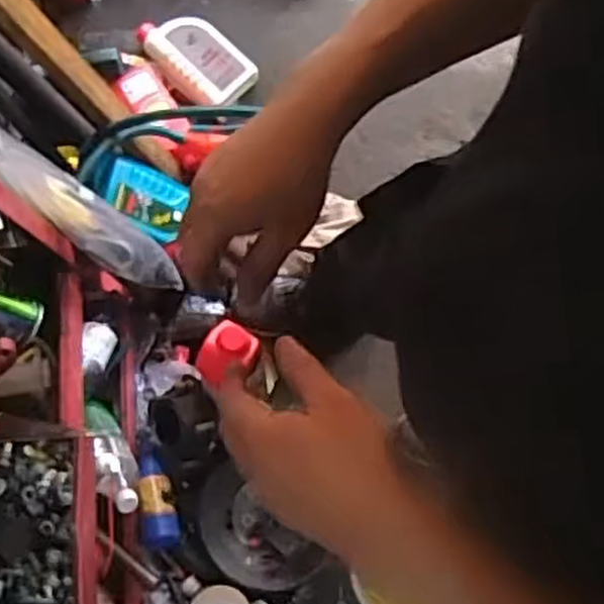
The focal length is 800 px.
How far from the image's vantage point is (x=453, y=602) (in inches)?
15.61

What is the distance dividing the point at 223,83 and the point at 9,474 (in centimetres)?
100.8

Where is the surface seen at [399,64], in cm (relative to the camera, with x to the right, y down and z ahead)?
(5.3, -13.5, 45.4)

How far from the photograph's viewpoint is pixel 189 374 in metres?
1.39

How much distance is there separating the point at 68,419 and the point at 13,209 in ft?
0.97

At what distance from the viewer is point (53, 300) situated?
3.351ft

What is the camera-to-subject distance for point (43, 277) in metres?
1.01

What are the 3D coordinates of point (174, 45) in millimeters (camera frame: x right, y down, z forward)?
(-248, -491, 1499)

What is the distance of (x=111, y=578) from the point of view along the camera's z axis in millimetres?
1243

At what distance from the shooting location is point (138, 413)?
1.37m

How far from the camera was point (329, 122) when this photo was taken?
0.46 meters

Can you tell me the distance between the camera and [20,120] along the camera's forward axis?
134.9 centimetres

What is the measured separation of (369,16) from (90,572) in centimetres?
101.8

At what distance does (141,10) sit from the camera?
5.200 ft

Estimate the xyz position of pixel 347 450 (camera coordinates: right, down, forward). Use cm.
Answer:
(2.2, 7.7, 42.5)
